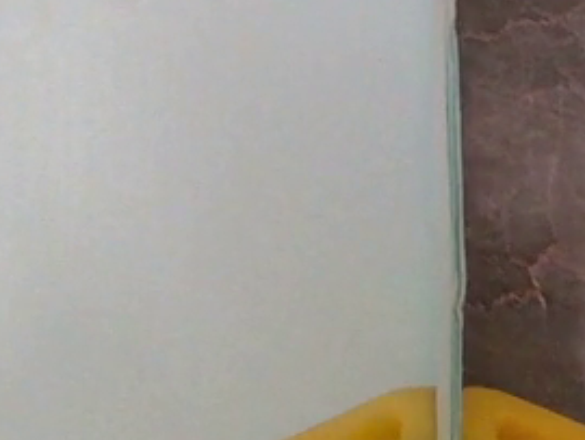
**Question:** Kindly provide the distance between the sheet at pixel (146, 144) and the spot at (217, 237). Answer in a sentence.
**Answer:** A straight line from the sheet at pixel (146, 144) to the spot at (217, 237) would be 1.9 centimeters long.

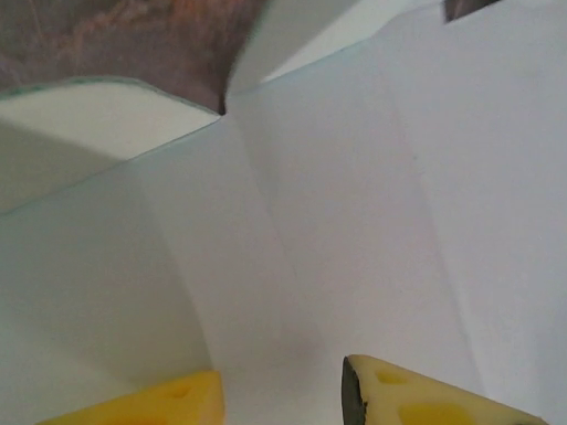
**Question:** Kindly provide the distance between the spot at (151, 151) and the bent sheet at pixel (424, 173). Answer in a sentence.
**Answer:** A straight line from the spot at (151, 151) to the bent sheet at pixel (424, 173) would be 6.6 centimeters long.

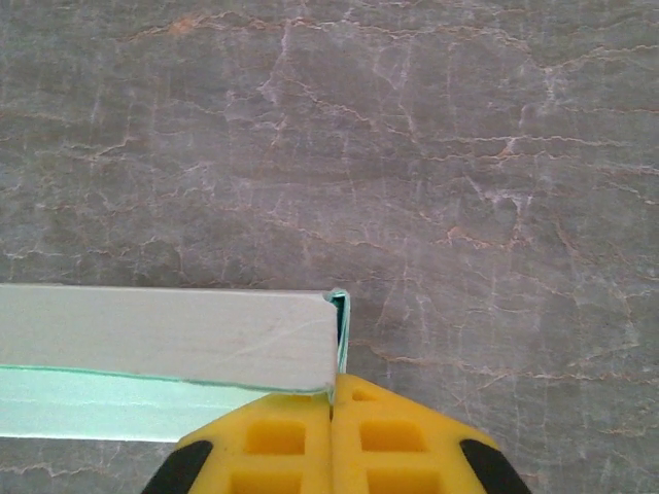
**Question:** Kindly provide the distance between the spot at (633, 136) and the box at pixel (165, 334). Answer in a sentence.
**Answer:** A straight line from the spot at (633, 136) to the box at pixel (165, 334) would be 24.2 centimeters long.

